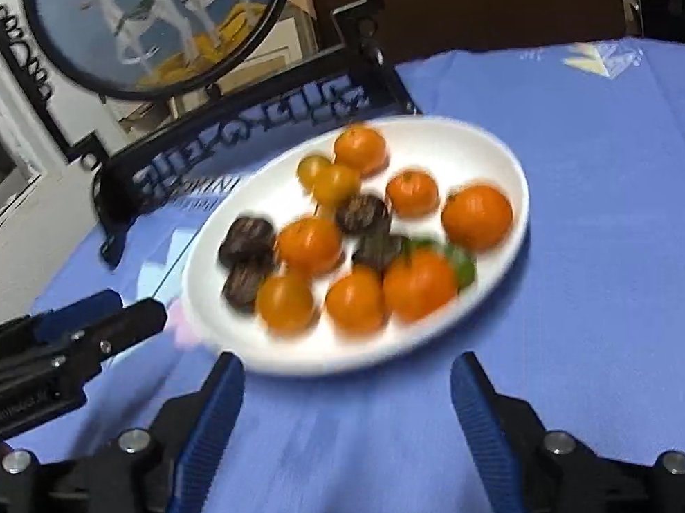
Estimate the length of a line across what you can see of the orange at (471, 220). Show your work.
Actual size ~ 4.3 cm
Endpoints: (445, 232), (510, 204)
Size in the image = sqrt((510 - 445)**2 + (232 - 204)**2) = 71 px
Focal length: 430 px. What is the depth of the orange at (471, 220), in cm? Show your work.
Distance = focal length * actual size / size in the image = 430 * 4.3 / 71 = 26.0 cm
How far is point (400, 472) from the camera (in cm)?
18.5
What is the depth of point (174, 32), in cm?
37.3
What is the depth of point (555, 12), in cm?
82.7
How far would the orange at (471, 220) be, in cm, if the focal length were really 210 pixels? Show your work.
Distance = focal length * actual size / size in the image = 210 * 4.3 / 71 = 12.7 cm
